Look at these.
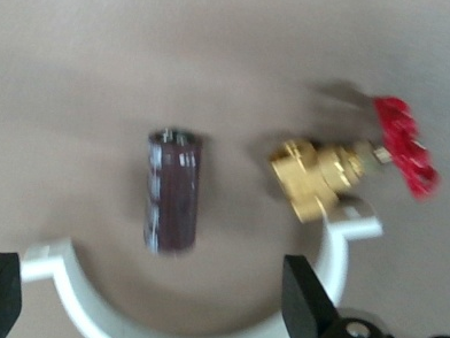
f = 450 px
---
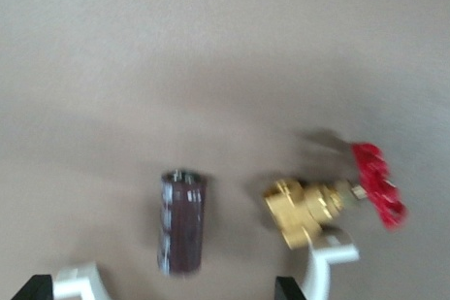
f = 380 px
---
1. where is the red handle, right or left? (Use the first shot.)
right
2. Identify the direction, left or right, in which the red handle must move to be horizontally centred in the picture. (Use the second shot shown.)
left
